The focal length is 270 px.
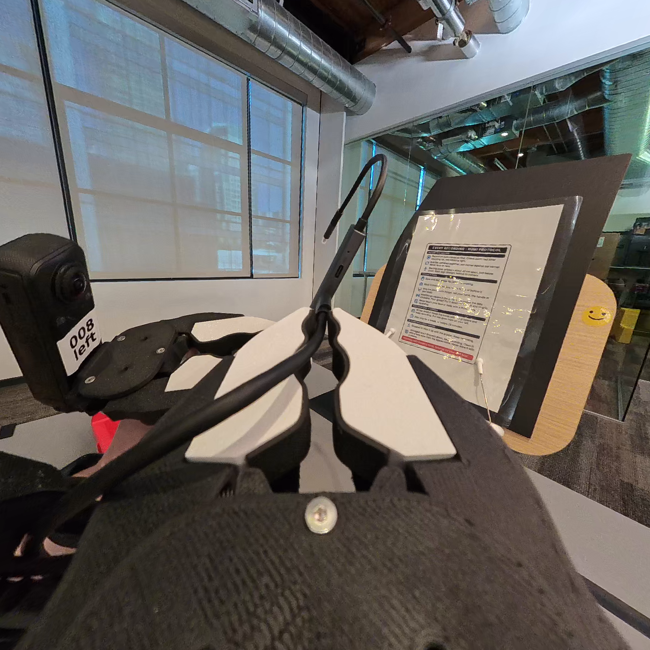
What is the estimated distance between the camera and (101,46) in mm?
2049

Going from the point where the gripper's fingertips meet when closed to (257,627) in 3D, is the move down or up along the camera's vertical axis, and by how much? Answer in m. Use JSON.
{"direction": "down", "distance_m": 0.049}

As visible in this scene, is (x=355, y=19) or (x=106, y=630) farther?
(x=355, y=19)

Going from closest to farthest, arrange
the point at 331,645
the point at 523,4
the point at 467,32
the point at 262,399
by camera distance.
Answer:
the point at 331,645, the point at 262,399, the point at 523,4, the point at 467,32

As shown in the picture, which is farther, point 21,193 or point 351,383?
point 21,193

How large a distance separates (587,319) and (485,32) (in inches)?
123.57

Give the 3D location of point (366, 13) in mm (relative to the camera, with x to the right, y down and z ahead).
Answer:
(414, -3142, 2746)

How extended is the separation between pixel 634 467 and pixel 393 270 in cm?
210.8

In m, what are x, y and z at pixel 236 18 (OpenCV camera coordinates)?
(-0.625, -2.173, 1.934)

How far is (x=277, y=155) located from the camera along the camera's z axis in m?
3.202

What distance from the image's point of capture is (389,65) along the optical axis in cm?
278.9

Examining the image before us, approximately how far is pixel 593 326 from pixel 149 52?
3.431m

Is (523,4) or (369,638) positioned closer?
(369,638)

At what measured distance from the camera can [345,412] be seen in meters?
0.075

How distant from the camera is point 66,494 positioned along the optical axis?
0.065m

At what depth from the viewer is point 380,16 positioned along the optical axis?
2246 mm

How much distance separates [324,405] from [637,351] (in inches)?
196.26

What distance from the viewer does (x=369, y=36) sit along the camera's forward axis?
2893 millimetres

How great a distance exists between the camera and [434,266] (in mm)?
459

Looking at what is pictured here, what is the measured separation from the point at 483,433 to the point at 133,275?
303.7 centimetres

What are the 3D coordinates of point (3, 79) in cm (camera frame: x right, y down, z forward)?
(-209.6, -160.1, 178.0)

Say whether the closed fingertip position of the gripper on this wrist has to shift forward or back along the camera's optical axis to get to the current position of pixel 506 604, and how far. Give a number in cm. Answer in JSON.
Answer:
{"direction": "back", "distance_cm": 10.5}

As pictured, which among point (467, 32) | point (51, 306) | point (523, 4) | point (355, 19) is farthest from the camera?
point (355, 19)

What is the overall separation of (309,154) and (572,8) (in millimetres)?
2422

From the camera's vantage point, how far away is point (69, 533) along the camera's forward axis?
8.6 centimetres

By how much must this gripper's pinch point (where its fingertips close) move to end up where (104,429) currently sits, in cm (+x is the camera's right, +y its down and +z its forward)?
(-35.3, 17.5, 29.4)

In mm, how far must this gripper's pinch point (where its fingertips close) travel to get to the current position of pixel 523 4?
3183
